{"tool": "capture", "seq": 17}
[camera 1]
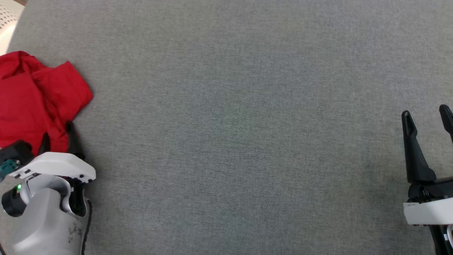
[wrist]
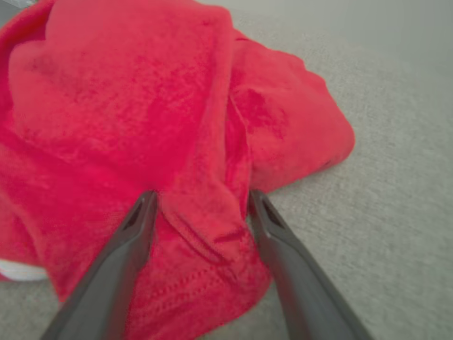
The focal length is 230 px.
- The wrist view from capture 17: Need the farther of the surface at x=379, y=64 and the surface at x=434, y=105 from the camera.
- The surface at x=379, y=64
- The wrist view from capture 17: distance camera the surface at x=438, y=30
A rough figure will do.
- 46 cm
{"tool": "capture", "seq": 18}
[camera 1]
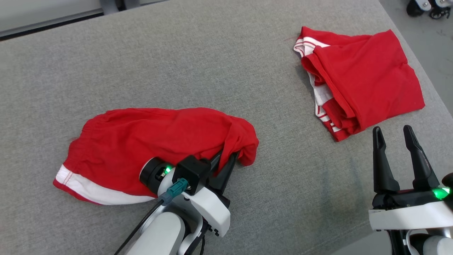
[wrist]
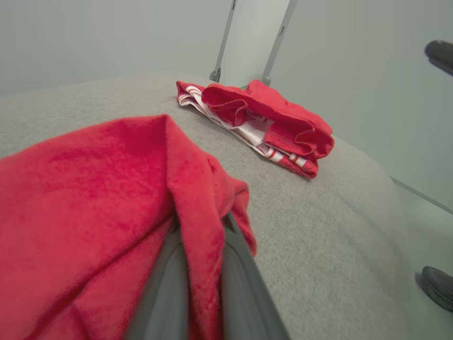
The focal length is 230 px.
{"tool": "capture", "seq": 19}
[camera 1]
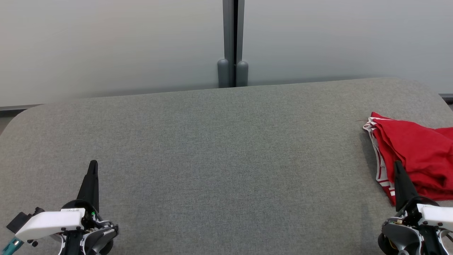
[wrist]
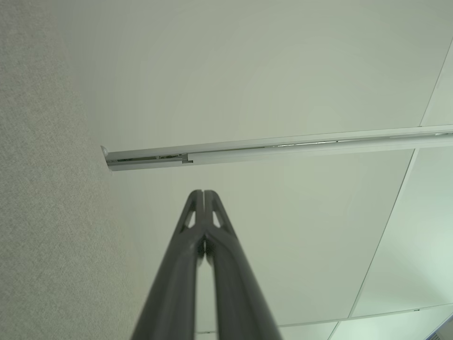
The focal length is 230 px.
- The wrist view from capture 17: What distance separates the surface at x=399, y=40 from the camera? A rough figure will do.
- 48 cm
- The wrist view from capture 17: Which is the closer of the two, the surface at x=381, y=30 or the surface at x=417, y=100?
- The surface at x=417, y=100
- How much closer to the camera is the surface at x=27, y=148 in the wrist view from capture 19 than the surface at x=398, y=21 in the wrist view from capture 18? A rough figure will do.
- 61 cm
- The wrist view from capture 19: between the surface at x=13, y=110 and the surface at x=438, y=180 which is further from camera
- The surface at x=438, y=180
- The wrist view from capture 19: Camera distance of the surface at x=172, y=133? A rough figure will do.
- 70 cm
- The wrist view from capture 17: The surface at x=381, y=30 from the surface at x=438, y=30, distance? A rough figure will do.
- 10 cm
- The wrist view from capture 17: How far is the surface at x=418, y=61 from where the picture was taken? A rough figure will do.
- 24 cm
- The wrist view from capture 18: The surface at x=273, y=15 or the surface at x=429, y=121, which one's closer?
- The surface at x=429, y=121
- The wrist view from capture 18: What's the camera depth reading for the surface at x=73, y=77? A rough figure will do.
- 58 cm
